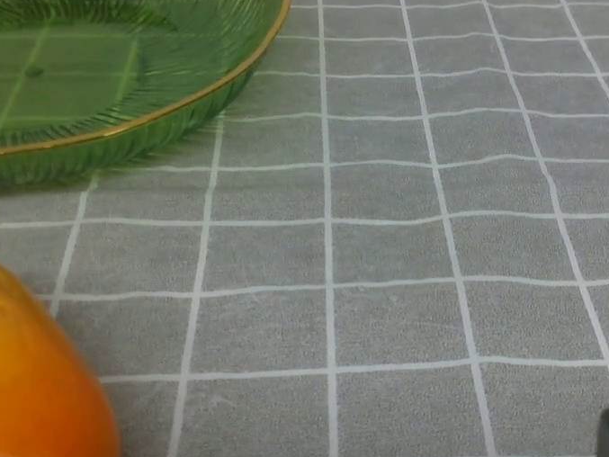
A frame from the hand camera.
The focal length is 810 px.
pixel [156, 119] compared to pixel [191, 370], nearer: pixel [191, 370]
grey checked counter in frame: yes
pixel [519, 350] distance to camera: 28 cm
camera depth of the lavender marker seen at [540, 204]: not in view
